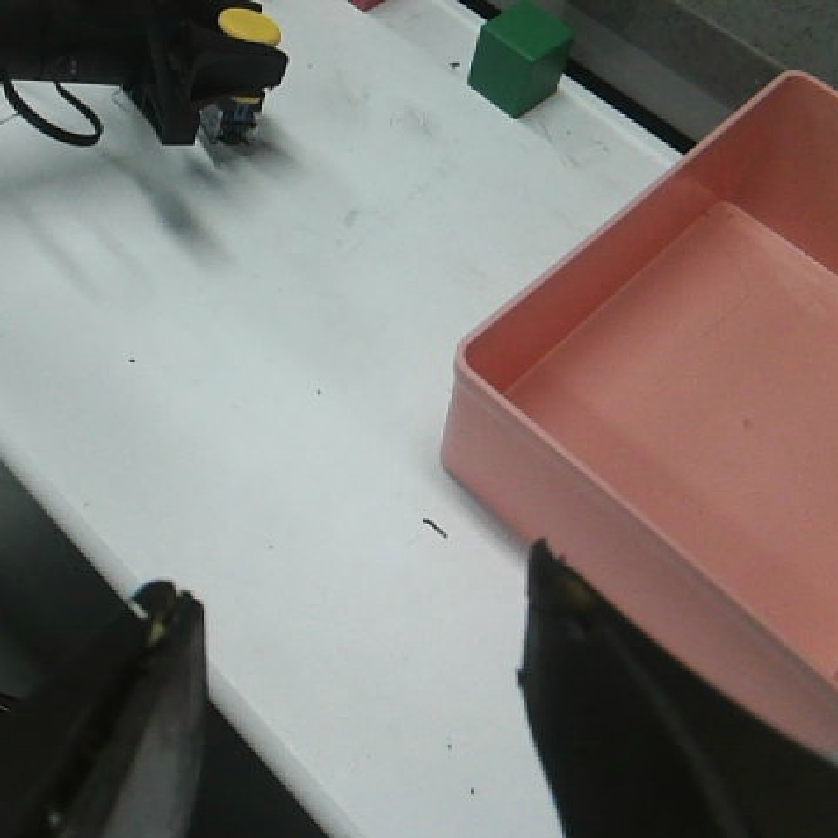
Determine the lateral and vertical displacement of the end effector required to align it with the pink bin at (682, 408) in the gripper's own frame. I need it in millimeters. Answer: The gripper should go 191 millimeters right and 110 millimeters down.
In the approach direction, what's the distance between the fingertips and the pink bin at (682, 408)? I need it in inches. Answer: About 14.7 inches, forward only.
